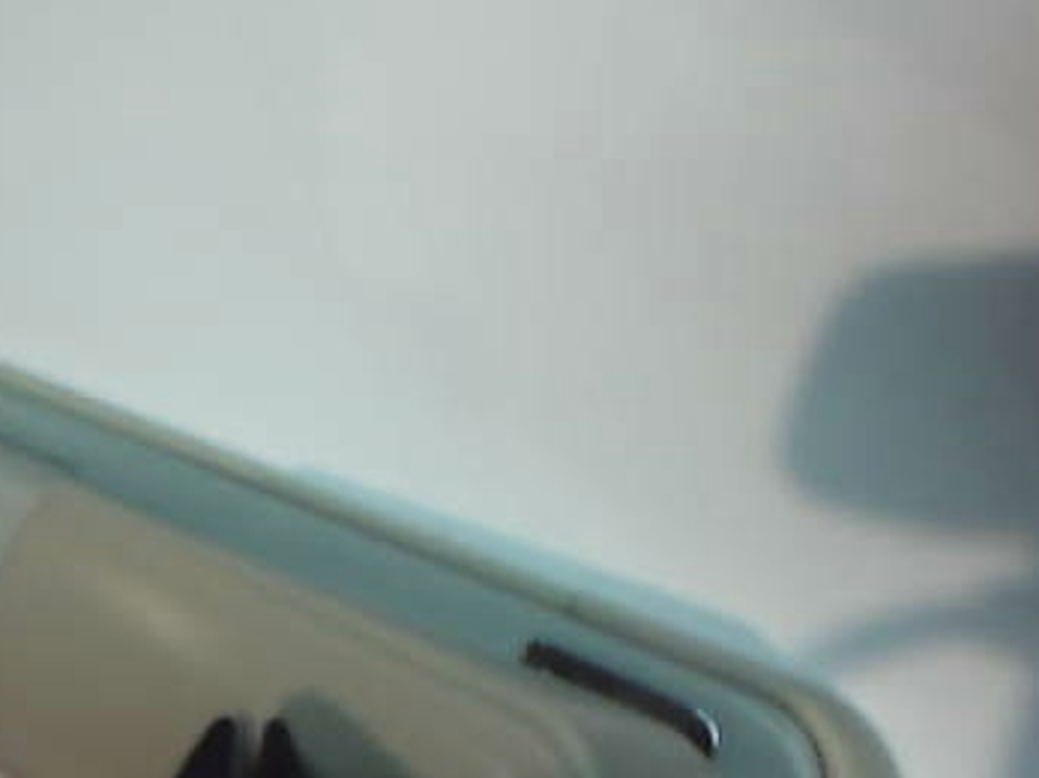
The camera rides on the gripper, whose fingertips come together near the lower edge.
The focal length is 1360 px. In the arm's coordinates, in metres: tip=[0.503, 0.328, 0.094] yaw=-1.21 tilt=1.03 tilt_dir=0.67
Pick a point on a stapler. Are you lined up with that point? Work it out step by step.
Stapler: at (306, 650)
Going straight down, the gripper lands at: (306, 759)
Error right in the image ≈ 0.000 m
Error up in the image ≈ 0.008 m
Image right, in the arm's axes = (cos(yaw), sin(yaw)) = (cos(-1.21), sin(-1.21)) = (0.353, -0.936)
Image up, in the arm's axes = (-sin(yaw), cos(yaw)) = (0.936, 0.353)
Move = error right × image right + error up × image up = 0.000 × (0.353, -0.936) + 0.008 × (0.936, 0.353) = (0.007, 0.003) m
Goal = tip + move = (0.503, 0.328) + (0.007, 0.003) = (0.510, 0.331) m
Distance to move = √(0.007² + 0.003²) = 0.008 m
Lined up (within 0.02 m)? 0.008 < 0.02, so yes
